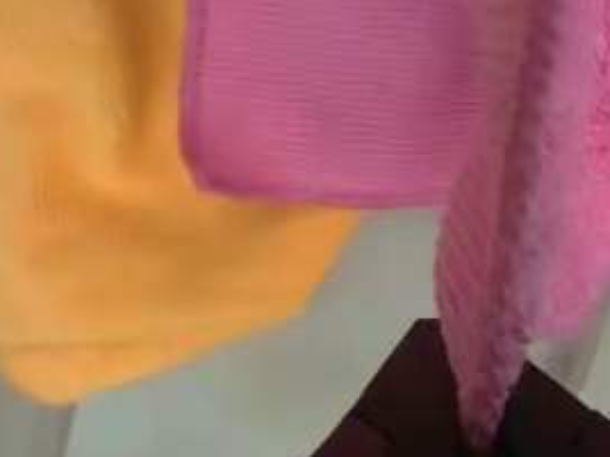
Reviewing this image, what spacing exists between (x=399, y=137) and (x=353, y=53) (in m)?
0.02

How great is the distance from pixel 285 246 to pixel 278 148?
2.7 centimetres

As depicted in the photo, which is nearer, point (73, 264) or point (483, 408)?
point (483, 408)

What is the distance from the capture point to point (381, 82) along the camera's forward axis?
18.1 cm

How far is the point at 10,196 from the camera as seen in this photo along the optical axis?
0.20 metres

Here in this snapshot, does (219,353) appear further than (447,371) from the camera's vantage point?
Yes

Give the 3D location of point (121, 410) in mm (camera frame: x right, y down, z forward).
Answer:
(-55, 56, 232)

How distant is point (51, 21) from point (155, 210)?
0.05m

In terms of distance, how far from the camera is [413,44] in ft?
0.58

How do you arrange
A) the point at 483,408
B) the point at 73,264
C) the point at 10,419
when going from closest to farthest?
the point at 483,408
the point at 73,264
the point at 10,419

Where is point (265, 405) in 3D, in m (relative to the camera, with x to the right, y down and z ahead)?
(-0.011, 0.054, 0.225)

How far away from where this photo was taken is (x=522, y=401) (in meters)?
0.08

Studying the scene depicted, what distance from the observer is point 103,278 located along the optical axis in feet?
0.66

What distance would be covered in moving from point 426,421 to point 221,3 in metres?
0.13

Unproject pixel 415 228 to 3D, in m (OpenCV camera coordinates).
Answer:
(0.031, 0.000, 0.203)

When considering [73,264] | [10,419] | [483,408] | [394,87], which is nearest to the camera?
[483,408]

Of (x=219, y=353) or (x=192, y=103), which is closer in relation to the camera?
(x=192, y=103)

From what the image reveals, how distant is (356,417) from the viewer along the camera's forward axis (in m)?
0.07

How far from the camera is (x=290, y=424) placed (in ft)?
0.74

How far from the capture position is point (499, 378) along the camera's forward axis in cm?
7.9

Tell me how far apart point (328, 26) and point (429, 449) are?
0.431ft

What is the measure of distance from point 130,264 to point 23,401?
0.07 metres

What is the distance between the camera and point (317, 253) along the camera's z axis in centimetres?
19.5
